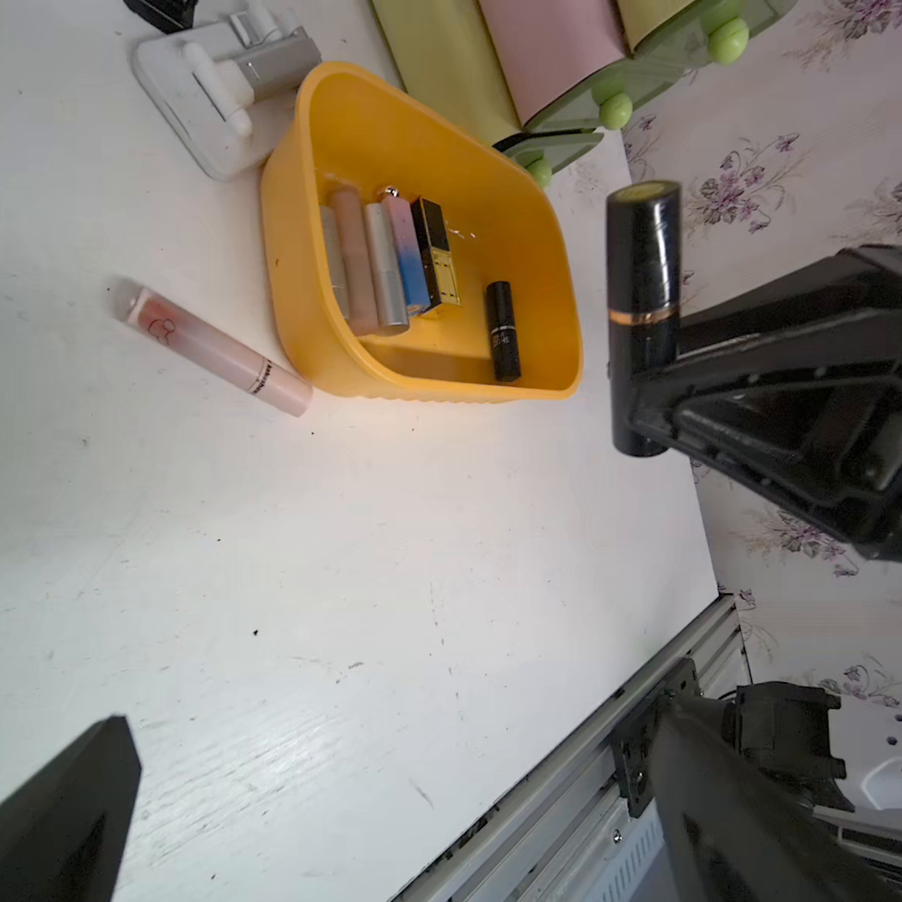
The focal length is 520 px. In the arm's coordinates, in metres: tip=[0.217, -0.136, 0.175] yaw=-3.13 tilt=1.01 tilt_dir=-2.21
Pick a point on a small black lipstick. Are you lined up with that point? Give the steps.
Small black lipstick: at (503, 329)
Spot straight below the gripper: (132, 670)
Gap right in the image: about 0.234 m
Gap up in the image: about 0.219 m
Image right, in the arm's axes = (cos(yaw), sin(yaw)) = (cos(-3.13), sin(-3.13)) = (-1.000, -0.012)
Image up, in the arm's axes = (-sin(yaw), cos(yaw)) = (0.012, -1.000)
Move = gap right * image right + gap up * image up = 0.234 * (-1.000, -0.012) + 0.219 * (0.012, -1.000) = (-0.231, -0.222) m
Target = tip + move = (0.217, -0.136) + (-0.231, -0.222) = (-0.014, -0.358) m
Distance to move = sqrt((-0.231)^2 + (-0.222)^2) = 0.320 m
Lined up (within 0.02 m)? 0.320 >= 0.02, so no
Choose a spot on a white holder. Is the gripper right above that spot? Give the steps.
White holder: at (211, 104)
Spot straight below the gripper: (132, 670)
Gap right in the image: about -0.002 m
Gap up in the image: about 0.254 m
Image right, in the arm's axes = (cos(yaw), sin(yaw)) = (cos(-3.13), sin(-3.13)) = (-1.000, -0.012)
Image up, in the arm's axes = (-sin(yaw), cos(yaw)) = (0.012, -1.000)
Move = gap right * image right + gap up * image up = -0.002 * (-1.000, -0.012) + 0.254 * (0.012, -1.000) = (0.005, -0.254) m
Target = tip + move = (0.217, -0.136) + (0.005, -0.254) = (0.222, -0.390) m
Distance to move = sqrt(0.005^2 + (-0.254)^2) = 0.254 m
Lined up (within 0.02 m)? 0.254 >= 0.02, so no
